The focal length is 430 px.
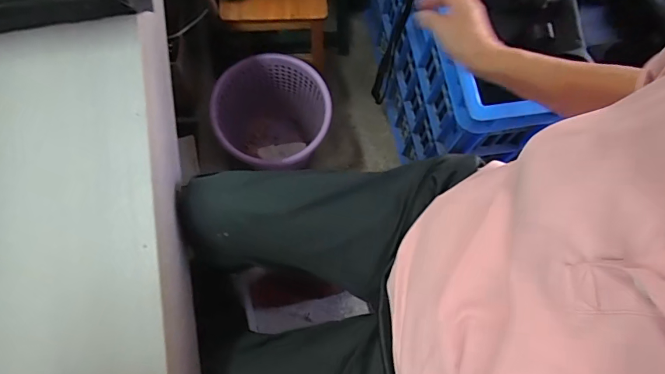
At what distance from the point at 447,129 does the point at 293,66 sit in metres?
0.420

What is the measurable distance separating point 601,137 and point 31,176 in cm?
53.8

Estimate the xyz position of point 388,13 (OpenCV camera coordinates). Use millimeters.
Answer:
(140, -435, 1076)

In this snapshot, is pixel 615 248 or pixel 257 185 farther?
pixel 257 185

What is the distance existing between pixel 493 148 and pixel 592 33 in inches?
9.91

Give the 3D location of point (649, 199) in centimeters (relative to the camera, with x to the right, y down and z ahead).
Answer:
(16.6, 0.7, 22.4)

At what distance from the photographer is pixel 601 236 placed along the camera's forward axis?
0.246 metres

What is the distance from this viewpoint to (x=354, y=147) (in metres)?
1.261

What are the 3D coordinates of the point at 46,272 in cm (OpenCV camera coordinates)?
(-29.4, 8.9, 44.2)

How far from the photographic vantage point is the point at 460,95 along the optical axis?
69.1 cm

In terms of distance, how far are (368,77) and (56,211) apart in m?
1.062

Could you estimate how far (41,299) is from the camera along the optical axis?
0.433m

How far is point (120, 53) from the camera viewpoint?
0.496m

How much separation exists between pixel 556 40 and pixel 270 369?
2.138ft

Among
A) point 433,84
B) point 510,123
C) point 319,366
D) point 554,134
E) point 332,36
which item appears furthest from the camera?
point 332,36

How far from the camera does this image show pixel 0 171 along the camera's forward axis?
1.523 ft

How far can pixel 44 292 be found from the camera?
0.435 metres

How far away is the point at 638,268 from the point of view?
0.704 feet

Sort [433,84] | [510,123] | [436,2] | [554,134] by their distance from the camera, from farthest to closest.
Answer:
[433,84] > [510,123] > [436,2] > [554,134]

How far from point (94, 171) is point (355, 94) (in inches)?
38.35

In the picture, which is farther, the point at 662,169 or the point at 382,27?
the point at 382,27

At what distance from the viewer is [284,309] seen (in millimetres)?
1104

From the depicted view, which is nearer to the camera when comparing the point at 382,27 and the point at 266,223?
the point at 266,223
